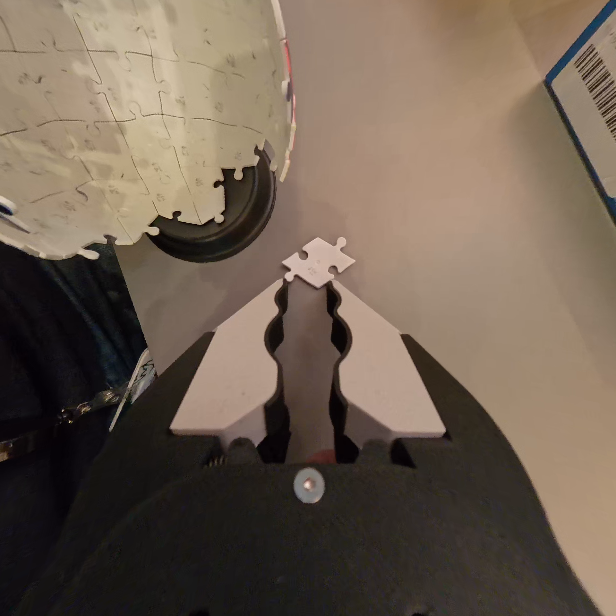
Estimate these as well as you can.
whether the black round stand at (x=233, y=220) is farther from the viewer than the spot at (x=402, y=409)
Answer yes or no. yes
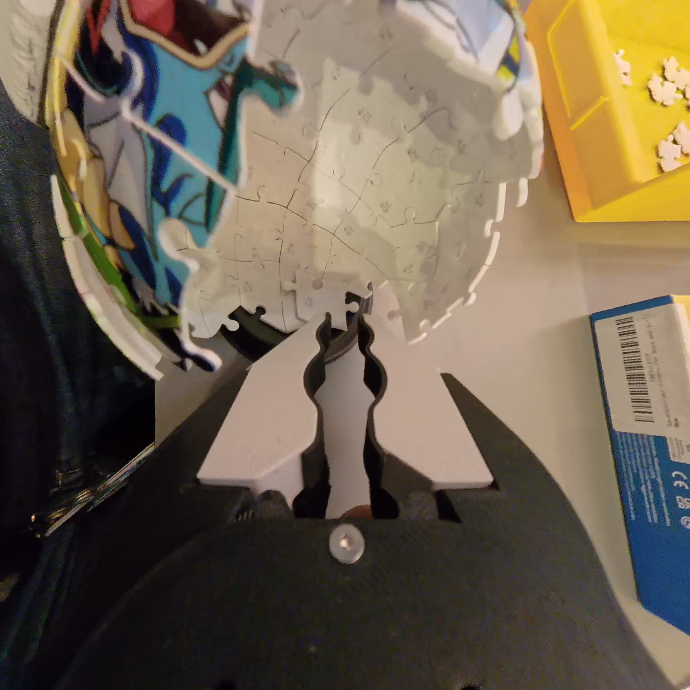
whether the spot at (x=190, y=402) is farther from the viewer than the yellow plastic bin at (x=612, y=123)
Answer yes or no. no
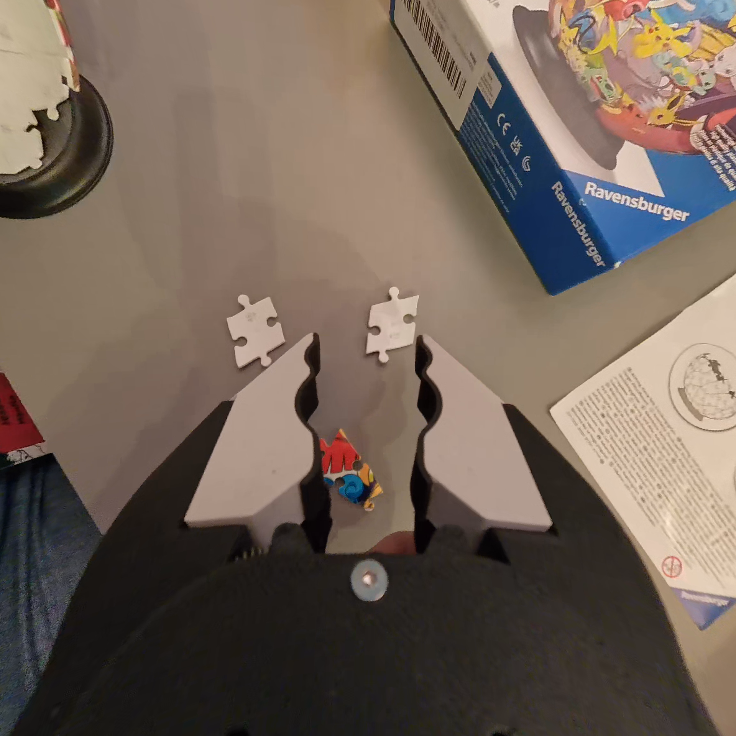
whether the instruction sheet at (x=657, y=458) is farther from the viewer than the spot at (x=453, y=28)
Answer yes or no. yes
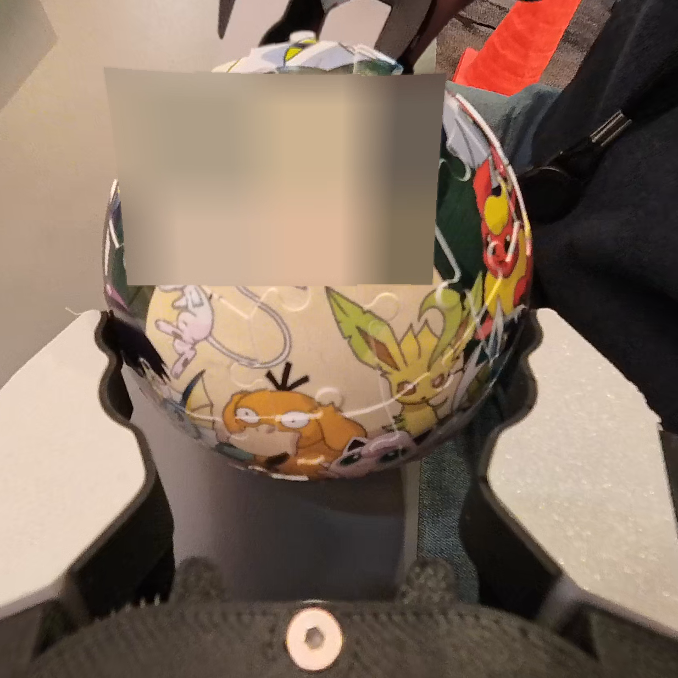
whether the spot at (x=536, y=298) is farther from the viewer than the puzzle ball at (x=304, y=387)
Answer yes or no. yes
